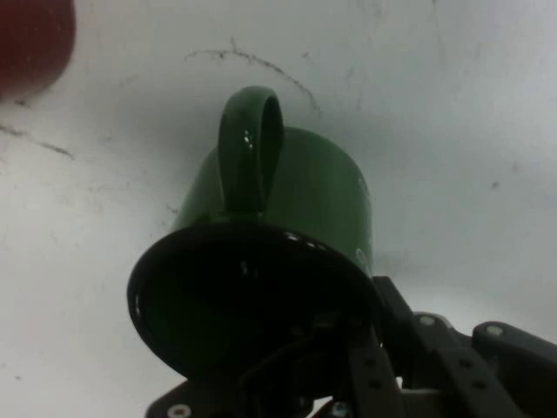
<question>Say the depth of the point at (84,16).
a: 37.9 cm
b: 24.7 cm
c: 16.1 cm</question>
<answer>b: 24.7 cm</answer>
<question>Which one is closer to the lens, the point at (365,60) or the point at (22,365), in this image?
a: the point at (365,60)
b: the point at (22,365)</question>
<answer>a: the point at (365,60)</answer>
<question>Tell which is farther away: the point at (466,102) or the point at (57,133).
a: the point at (466,102)
b: the point at (57,133)</question>
<answer>b: the point at (57,133)</answer>
<question>Guess how far the point at (25,22) is from the lens.
a: 21.2 cm
b: 10.7 cm</question>
<answer>a: 21.2 cm</answer>
